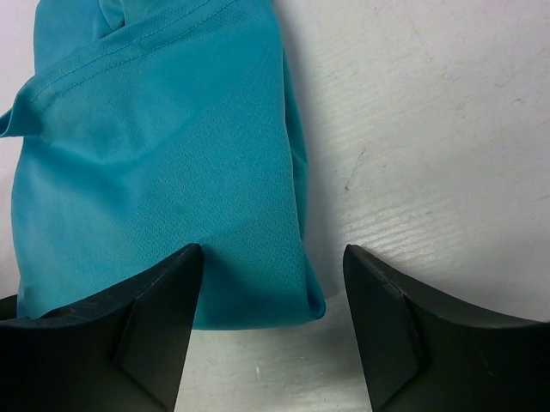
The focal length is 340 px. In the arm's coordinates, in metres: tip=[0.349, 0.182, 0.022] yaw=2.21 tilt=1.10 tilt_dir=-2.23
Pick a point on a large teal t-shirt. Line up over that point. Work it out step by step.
Large teal t-shirt: at (155, 115)
Going straight down, the gripper lands at: (266, 247)
Offset right in the image ~ -0.065 m
Offset up in the image ~ 0.072 m
Image right, in the arm's axes = (cos(yaw), sin(yaw)) = (cos(2.21), sin(2.21)) = (-0.597, 0.803)
Image up, in the arm's axes = (-sin(yaw), cos(yaw)) = (-0.803, -0.597)
Move = offset right * image right + offset up * image up = -0.065 * (-0.597, 0.803) + 0.072 * (-0.803, -0.597) = (-0.019, -0.095) m
Goal = tip + move = (0.349, 0.182) + (-0.019, -0.095) = (0.330, 0.087) m
Distance to move = sqrt((-0.019)**2 + (-0.095)**2) = 0.097 m
Already lined up (within 0.02 m)? 0.097 >= 0.02, so no
